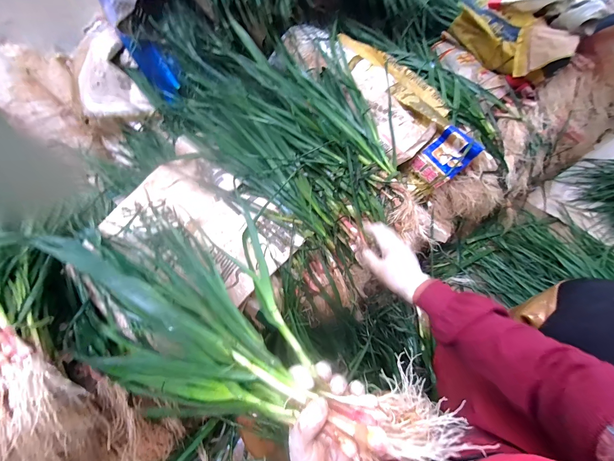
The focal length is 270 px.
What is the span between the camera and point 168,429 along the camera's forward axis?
0.509 meters

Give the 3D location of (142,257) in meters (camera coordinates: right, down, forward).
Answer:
(-0.317, 0.051, 0.516)

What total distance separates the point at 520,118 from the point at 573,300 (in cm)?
58.3

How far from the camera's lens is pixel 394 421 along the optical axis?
0.852 ft

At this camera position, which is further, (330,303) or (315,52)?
(315,52)

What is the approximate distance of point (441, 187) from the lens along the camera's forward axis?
68.6cm

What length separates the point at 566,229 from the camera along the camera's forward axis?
86.0 cm

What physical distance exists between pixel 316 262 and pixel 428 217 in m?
0.291

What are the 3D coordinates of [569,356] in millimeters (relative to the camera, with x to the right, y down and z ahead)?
(286, 137, 293)

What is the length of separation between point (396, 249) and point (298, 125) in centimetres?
37.6

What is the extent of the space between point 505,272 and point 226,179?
820mm

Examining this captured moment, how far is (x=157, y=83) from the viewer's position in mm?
739

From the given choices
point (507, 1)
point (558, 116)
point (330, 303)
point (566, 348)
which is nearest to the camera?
point (566, 348)

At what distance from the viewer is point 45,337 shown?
397 millimetres

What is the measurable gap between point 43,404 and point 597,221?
1401 mm

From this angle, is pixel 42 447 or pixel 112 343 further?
pixel 112 343

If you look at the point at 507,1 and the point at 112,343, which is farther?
the point at 507,1

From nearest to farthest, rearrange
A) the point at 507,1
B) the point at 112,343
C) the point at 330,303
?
the point at 112,343 < the point at 330,303 < the point at 507,1

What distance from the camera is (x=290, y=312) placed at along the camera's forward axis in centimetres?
55.6

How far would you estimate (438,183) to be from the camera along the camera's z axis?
0.662 m

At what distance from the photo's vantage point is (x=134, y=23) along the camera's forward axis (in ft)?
2.156

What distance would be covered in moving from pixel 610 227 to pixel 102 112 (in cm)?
153.2

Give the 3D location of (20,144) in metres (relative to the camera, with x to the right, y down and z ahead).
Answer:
(-0.771, -0.231, 0.720)
